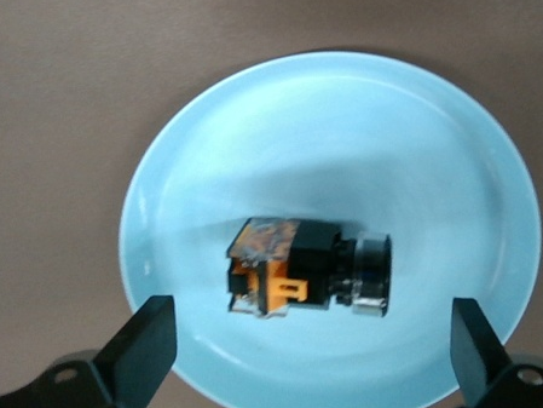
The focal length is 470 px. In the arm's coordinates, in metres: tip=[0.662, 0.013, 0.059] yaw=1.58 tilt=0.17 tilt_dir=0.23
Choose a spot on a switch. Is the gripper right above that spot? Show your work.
Switch: at (308, 268)
Going straight down, the gripper lands at: (314, 288)
Gap right in the image ≈ -0.002 m
Gap up in the image ≈ 0.008 m
Image right, in the arm's axes = (cos(yaw), sin(yaw)) = (cos(1.58), sin(1.58)) = (-0.009, 1.000)
Image up, in the arm's axes = (-sin(yaw), cos(yaw)) = (-1.000, -0.009)
Move = gap right · image right + gap up · image up = -0.002 · (-0.009, 1.000) + 0.008 · (-1.000, -0.009) = (-0.008, -0.002) m
Target = tip + move = (0.662, 0.013) + (-0.008, -0.002) = (0.654, 0.011) m
Length of the move = √((-0.008)² + (-0.002)²) = 0.008 m
Lined up (within 0.02 m)? 0.008 < 0.02, so yes
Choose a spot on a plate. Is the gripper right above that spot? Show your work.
Plate: at (339, 128)
Going straight down, the gripper lands at: (314, 288)
Gap right in the image ≈ 0.012 m
Gap up in the image ≈ 0.057 m
Image right, in the arm's axes = (cos(yaw), sin(yaw)) = (cos(1.58), sin(1.58)) = (-0.009, 1.000)
Image up, in the arm's axes = (-sin(yaw), cos(yaw)) = (-1.000, -0.009)
Move = gap right · image right + gap up · image up = 0.012 · (-0.009, 1.000) + 0.057 · (-1.000, -0.009) = (-0.057, 0.011) m
Target = tip + move = (0.662, 0.013) + (-0.057, 0.011) = (0.605, 0.024) m
Length of the move = √((-0.057)² + 0.011²) = 0.058 m
Lined up (within 0.02 m)? 0.058 ≥ 0.02, so no
